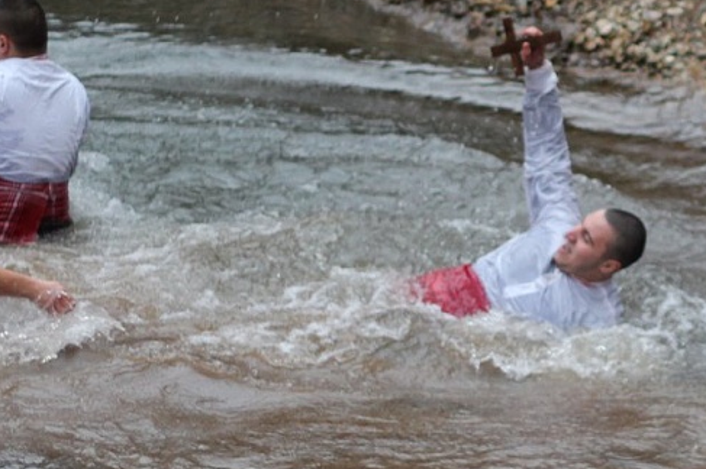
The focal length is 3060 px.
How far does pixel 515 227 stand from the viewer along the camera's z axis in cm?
1669

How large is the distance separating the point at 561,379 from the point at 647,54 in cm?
822

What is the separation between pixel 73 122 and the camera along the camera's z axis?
49.8ft

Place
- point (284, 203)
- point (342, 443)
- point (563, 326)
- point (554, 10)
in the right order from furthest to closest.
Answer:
point (554, 10) → point (284, 203) → point (563, 326) → point (342, 443)

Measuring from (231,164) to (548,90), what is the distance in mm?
4612

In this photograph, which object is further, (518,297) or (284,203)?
(284,203)

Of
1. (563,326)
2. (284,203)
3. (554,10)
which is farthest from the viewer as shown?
(554,10)

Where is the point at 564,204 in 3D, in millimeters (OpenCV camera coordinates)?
(966, -136, 14014)

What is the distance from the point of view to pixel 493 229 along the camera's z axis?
16591mm

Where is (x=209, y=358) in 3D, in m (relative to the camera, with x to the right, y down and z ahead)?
(-0.62, 0.53, 13.18)

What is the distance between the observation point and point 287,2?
2401cm

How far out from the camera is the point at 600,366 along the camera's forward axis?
13.4 meters

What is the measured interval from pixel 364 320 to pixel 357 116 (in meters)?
5.52

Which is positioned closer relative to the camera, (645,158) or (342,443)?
(342,443)

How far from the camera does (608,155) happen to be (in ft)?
61.9

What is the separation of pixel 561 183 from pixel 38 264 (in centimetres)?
270

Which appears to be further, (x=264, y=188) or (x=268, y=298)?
(x=264, y=188)

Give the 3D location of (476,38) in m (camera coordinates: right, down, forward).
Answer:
(0.90, -1.44, 22.41)

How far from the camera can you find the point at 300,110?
1972 centimetres

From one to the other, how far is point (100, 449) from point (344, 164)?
6.99 metres

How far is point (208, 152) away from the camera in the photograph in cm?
1827

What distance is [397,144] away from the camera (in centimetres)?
1862

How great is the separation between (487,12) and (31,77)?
26.6 ft
